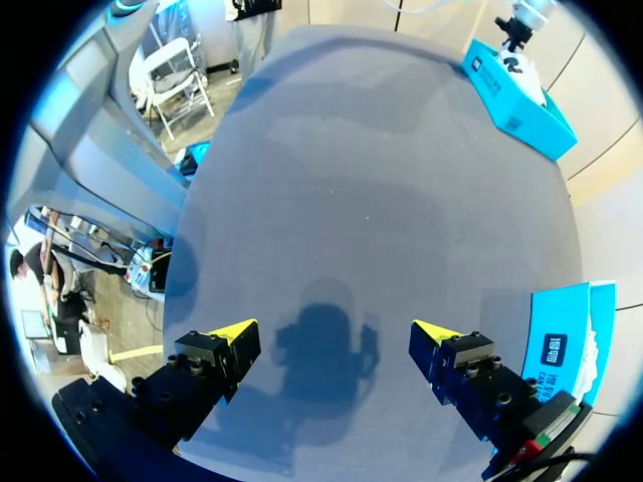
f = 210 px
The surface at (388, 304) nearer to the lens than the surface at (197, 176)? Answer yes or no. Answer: yes
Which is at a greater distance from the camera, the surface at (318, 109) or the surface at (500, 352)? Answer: The surface at (318, 109) is farther.
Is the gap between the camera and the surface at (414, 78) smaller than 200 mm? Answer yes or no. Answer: no
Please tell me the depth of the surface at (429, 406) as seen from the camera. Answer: About 224 mm.
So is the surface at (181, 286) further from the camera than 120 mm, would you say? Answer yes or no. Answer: yes
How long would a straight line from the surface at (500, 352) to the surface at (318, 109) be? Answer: Roughly 549 mm.
